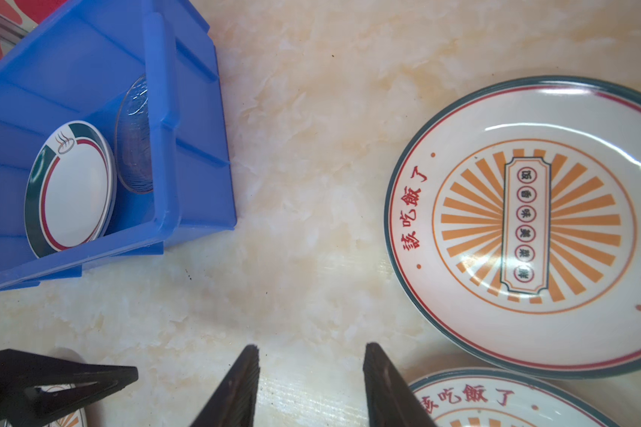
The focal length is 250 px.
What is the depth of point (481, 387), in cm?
16.9
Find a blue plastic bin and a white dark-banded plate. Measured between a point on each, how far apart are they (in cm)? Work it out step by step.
Blue plastic bin: at (65, 77), depth ~ 31.1 cm
White dark-banded plate: at (525, 214), depth ~ 17.5 cm
Offset across the image ~ 48.0 cm
Depth offset = 31.1 - 17.5 = 13.6 cm
Distance = sqrt(offset across the image**2 + depth offset**2) = sqrt(48.0**2 + 13.6**2) = 49.9 cm
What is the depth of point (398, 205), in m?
0.197
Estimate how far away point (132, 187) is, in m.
0.289
